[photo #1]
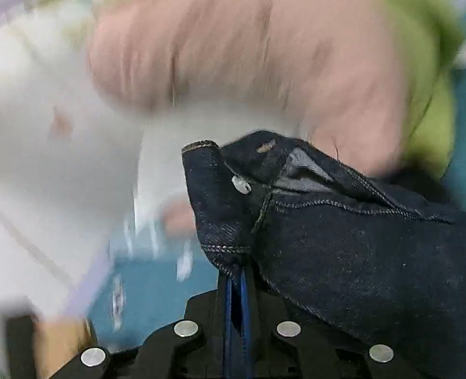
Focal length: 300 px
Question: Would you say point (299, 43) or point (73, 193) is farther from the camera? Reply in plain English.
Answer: Point (73, 193).

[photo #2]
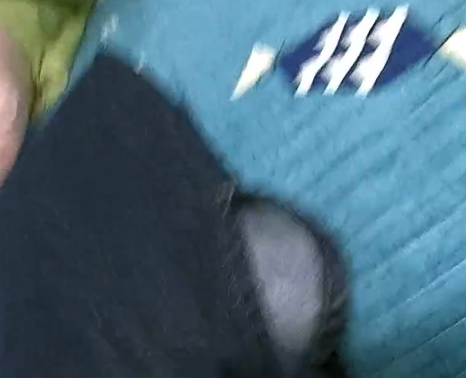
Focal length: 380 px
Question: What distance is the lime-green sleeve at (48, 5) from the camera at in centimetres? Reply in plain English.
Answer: Approximately 62.4 cm.

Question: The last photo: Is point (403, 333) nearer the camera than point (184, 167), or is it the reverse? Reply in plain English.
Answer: Point (403, 333), I think.

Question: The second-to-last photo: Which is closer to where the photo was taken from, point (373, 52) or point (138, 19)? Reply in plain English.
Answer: That's point (373, 52).

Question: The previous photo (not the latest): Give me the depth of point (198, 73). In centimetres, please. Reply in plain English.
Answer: Close to 33.3 cm.

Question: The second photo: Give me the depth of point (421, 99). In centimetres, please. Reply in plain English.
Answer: Point (421, 99) sits about 18.3 cm away.

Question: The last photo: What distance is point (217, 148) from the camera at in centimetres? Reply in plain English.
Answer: Somewhere near 26.4 cm.

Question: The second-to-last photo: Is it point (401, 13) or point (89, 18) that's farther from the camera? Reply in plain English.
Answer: Point (89, 18), by depth.

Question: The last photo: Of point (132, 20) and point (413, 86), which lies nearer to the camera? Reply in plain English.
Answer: Point (413, 86), I think.

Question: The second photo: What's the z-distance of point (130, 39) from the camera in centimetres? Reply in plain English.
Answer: Estimated at 49.9 cm.

